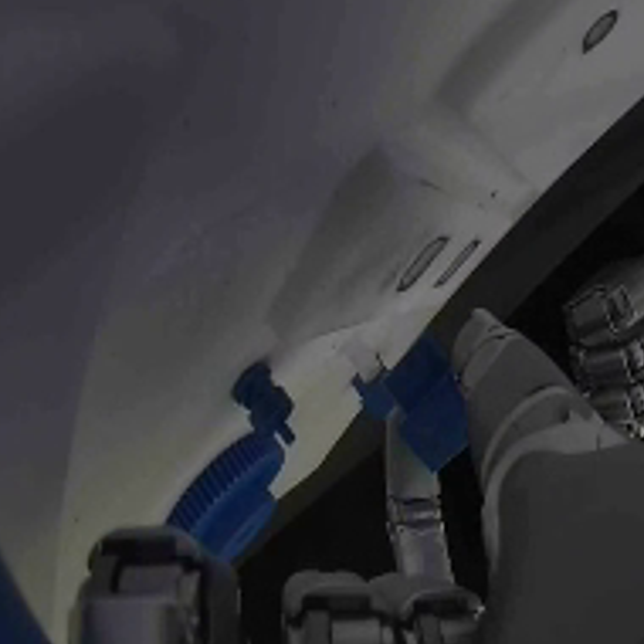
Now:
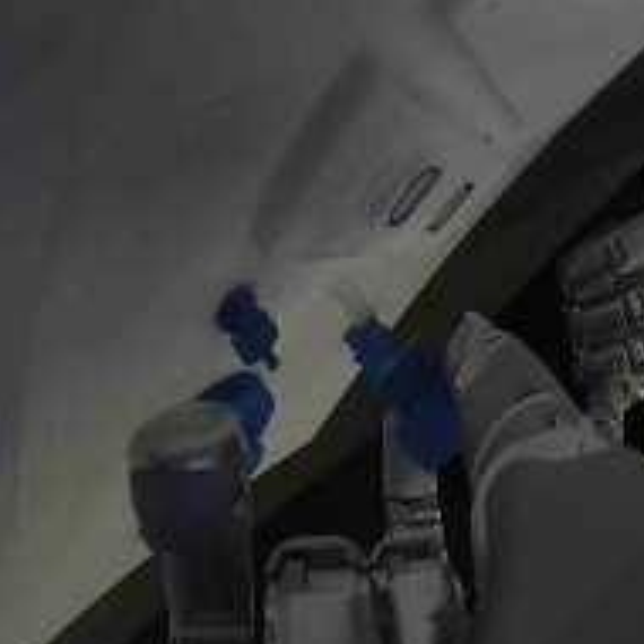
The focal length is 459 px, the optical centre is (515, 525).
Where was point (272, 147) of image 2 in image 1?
[288, 244]
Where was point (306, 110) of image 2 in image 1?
[321, 207]
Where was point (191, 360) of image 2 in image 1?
[208, 430]
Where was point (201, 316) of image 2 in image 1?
[220, 393]
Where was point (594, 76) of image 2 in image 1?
[598, 126]
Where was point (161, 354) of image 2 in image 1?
[181, 432]
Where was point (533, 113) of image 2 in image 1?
[538, 171]
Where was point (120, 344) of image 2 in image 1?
[144, 433]
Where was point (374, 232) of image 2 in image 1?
[384, 299]
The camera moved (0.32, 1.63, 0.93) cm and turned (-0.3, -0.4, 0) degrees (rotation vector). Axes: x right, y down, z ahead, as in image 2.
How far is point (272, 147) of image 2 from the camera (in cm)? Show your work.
Match in image 1: (288, 244)
Lens distortion: too large to triangulate
Depth ≈ 8.2 cm
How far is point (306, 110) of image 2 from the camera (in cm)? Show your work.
Match in image 1: (321, 207)
Lens distortion: too large to triangulate
Depth ≈ 8.0 cm
